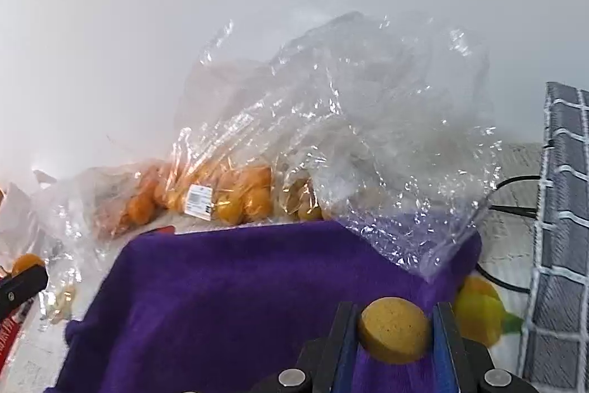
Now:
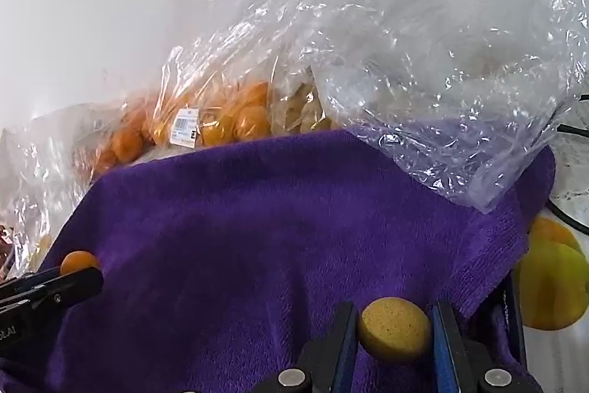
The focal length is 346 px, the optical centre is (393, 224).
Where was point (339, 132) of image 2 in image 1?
[331, 222]
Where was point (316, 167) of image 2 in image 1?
[315, 246]
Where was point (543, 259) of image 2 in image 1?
[472, 306]
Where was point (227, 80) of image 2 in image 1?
[234, 165]
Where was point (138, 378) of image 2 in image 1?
out of view
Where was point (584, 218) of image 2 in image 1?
[503, 276]
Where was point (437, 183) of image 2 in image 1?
[400, 261]
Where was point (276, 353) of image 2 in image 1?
hidden
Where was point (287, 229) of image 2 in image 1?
[298, 291]
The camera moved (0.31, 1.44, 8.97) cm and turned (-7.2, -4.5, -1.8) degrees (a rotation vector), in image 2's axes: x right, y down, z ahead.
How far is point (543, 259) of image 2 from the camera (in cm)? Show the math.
Match in image 1: (472, 306)
Lens distortion: too large to triangulate
Depth by eye ≈ 15.8 cm
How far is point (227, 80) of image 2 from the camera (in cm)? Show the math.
Match in image 1: (234, 165)
Lens distortion: too large to triangulate
Depth by eye ≈ 28.3 cm
